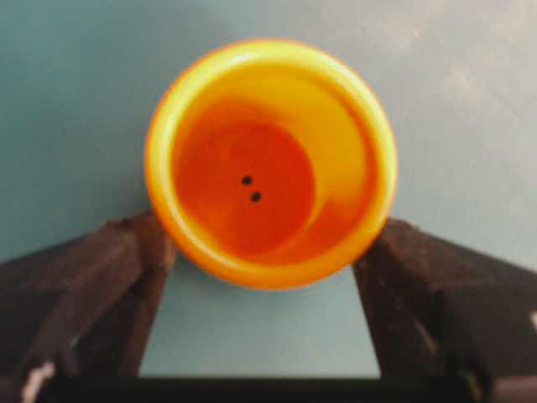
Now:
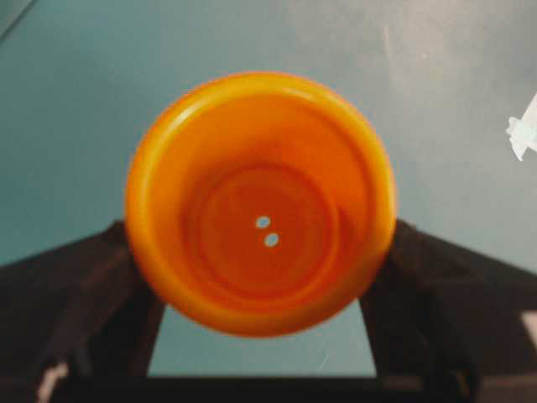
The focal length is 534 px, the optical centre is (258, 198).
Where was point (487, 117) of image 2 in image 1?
out of view
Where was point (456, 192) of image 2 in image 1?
out of view
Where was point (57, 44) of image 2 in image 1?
out of view
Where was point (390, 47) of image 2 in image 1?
out of view
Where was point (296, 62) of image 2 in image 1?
out of view
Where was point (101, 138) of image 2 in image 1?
out of view
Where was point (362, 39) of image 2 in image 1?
out of view
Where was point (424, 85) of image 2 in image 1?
out of view
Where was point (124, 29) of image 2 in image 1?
out of view
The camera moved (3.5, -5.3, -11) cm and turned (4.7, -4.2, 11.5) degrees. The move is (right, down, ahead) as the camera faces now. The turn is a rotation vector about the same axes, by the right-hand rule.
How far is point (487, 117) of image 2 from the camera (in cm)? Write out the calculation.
Match in image 1: out of view, so can't triangulate
Depth by eye ≈ 32.2 cm
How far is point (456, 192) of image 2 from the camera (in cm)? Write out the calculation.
Match in image 1: out of view, so can't triangulate
Depth by eye ≈ 31.2 cm
